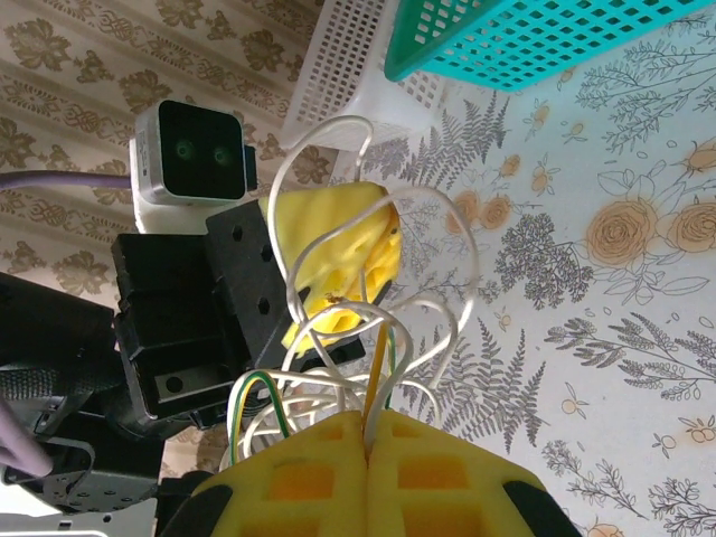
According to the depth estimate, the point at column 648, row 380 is 21.3cm from the camera.
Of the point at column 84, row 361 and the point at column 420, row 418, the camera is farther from the point at column 420, row 418.
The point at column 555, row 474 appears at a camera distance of 23.9cm.
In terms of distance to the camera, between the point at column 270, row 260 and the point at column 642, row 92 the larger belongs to the point at column 642, row 92.
